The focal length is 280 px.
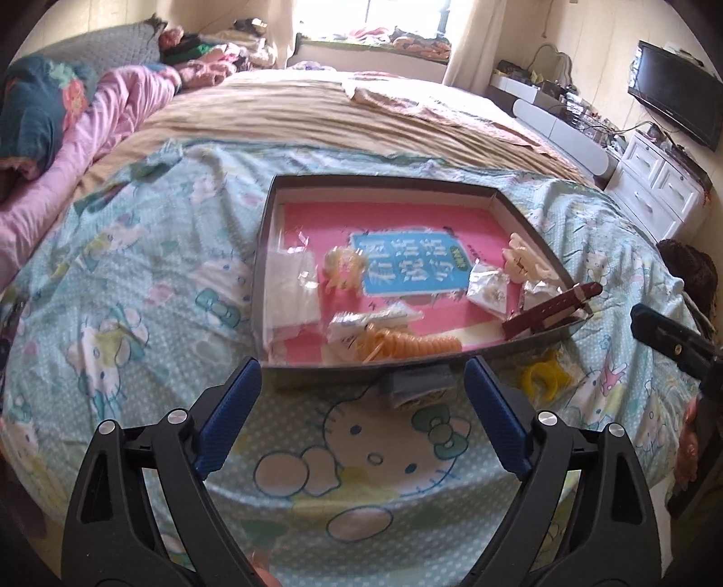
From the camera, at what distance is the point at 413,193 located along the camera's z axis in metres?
0.335

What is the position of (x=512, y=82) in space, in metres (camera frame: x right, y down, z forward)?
(1.339, -1.813, 1.679)

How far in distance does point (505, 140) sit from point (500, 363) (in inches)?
30.53

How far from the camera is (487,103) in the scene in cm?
121.4

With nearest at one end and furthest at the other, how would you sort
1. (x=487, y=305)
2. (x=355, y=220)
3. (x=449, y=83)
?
(x=487, y=305) → (x=355, y=220) → (x=449, y=83)

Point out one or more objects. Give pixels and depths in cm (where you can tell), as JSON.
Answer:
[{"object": "pearl clip", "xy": [344, 267], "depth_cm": 20.5}, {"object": "Hello Kitty sheet", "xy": [136, 280], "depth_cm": 21.4}, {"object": "tan blanket", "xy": [316, 118], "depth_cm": 56.7}, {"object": "shallow dark box", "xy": [380, 182], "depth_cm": 31.8}, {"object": "clear bag", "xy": [542, 379]}, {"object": "small grey packet", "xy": [418, 384], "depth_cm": 15.6}]

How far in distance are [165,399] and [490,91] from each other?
3.103m

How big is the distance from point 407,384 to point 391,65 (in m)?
2.916

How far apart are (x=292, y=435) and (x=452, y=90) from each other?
175.7 centimetres

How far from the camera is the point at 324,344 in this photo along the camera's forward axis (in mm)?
197

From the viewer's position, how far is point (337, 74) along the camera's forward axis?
1.141m

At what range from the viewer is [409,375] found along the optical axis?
160 mm

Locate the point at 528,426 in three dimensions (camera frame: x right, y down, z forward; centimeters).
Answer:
(5.0, 4.2, 6.5)

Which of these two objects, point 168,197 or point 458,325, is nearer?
point 458,325

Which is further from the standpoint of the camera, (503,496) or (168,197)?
(168,197)

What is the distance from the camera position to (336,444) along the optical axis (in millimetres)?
153

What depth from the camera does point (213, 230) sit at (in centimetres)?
26.6

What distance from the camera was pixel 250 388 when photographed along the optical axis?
0.096 m
